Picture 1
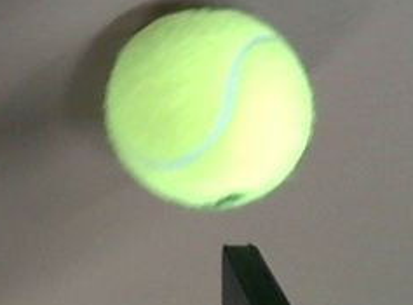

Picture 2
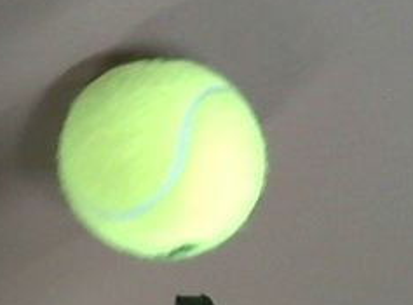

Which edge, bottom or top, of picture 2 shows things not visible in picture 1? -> top
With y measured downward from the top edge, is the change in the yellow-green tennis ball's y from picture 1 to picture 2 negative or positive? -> positive
